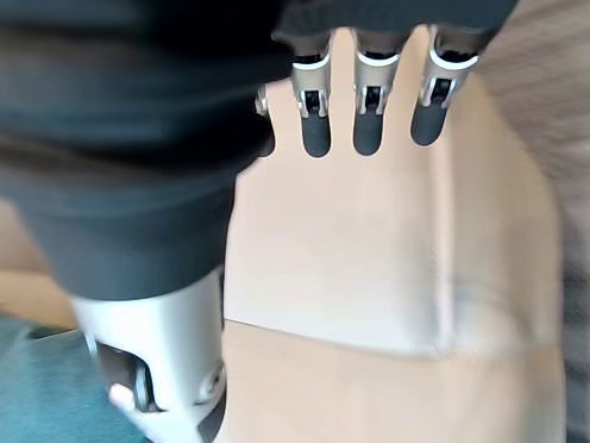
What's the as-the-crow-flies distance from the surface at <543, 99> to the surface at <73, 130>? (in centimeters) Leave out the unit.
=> 74.0
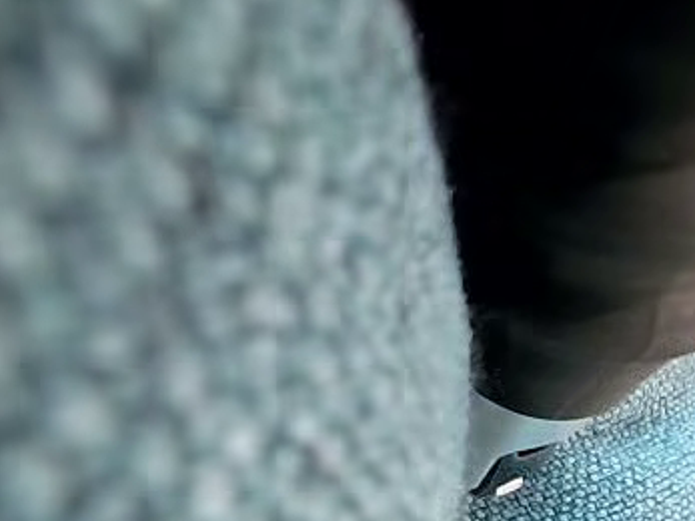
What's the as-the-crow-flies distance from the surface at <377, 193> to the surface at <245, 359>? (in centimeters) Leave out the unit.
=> 1.8
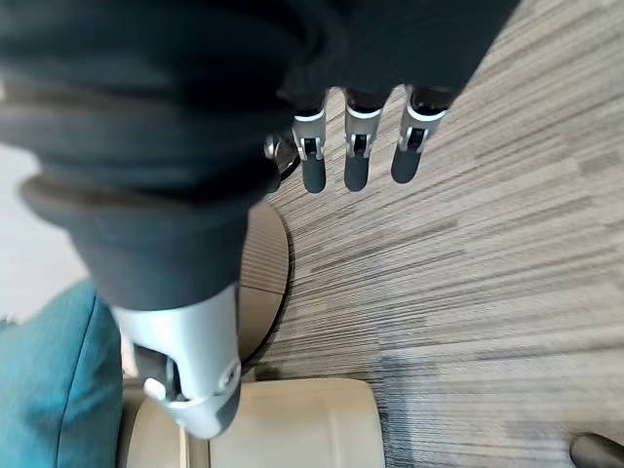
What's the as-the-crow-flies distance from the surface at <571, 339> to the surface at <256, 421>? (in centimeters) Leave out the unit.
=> 50.3
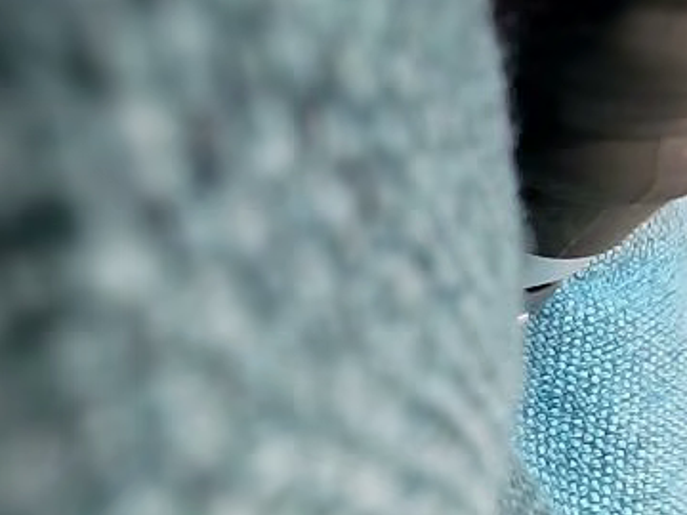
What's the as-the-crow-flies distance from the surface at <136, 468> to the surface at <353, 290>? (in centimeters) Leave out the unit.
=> 3.4
